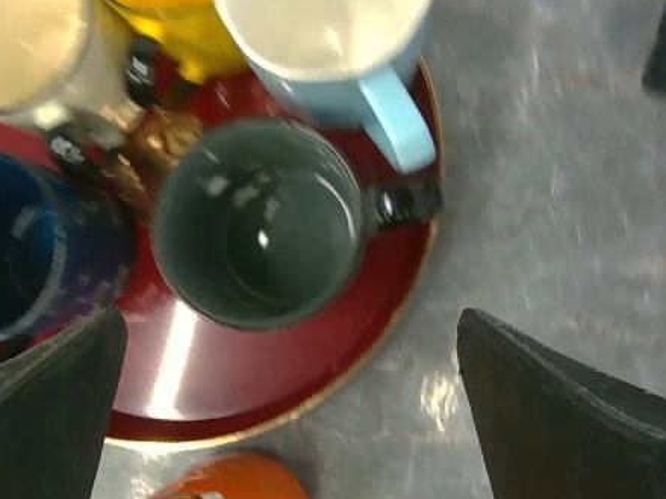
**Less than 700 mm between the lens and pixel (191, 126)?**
yes

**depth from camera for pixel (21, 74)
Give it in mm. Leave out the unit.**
280

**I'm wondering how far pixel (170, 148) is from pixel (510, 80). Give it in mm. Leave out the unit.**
190

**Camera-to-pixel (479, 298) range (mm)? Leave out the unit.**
322

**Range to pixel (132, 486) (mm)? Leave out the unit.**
333

